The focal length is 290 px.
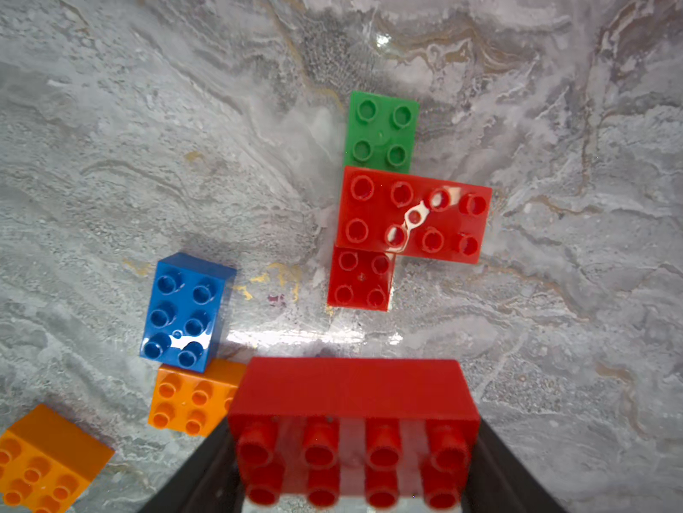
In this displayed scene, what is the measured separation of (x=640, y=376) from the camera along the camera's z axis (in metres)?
0.188

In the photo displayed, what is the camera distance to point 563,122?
0.503 ft

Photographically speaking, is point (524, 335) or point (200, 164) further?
point (524, 335)

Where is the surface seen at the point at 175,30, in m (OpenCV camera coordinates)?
(-0.078, -0.099, 0.136)

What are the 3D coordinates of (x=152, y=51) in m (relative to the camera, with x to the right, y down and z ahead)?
(-0.089, -0.090, 0.137)

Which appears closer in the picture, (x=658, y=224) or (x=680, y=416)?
(x=658, y=224)

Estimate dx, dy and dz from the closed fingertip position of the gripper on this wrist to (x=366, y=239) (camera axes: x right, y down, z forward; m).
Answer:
(0.007, -0.056, 0.021)

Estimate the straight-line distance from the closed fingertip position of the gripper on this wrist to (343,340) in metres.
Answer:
0.075

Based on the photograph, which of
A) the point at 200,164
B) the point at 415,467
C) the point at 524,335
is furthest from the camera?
the point at 524,335

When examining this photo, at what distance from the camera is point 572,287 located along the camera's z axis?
17.3 cm

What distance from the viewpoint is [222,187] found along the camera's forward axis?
0.495 ft

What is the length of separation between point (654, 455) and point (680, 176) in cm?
18.3

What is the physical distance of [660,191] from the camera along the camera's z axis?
0.538ft

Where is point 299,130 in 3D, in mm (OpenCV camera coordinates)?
(-21, -60, 147)

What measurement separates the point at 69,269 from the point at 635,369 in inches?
13.64

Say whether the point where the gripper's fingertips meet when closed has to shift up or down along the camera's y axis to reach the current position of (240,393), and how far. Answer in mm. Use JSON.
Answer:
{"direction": "up", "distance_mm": 19}

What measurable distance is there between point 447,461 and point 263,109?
0.496 feet

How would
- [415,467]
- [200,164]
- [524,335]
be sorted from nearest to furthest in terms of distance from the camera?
[415,467] < [200,164] < [524,335]

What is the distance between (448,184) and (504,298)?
0.302 ft

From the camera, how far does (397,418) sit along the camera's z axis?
6.4 cm

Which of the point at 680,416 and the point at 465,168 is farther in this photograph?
the point at 680,416

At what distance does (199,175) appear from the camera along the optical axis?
0.149 m

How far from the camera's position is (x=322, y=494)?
7.5cm

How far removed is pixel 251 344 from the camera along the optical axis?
0.556ft

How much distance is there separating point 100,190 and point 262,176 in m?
0.081

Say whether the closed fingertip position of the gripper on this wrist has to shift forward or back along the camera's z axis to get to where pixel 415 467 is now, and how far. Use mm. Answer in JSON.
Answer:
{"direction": "back", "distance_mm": 31}

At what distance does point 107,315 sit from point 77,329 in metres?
0.018
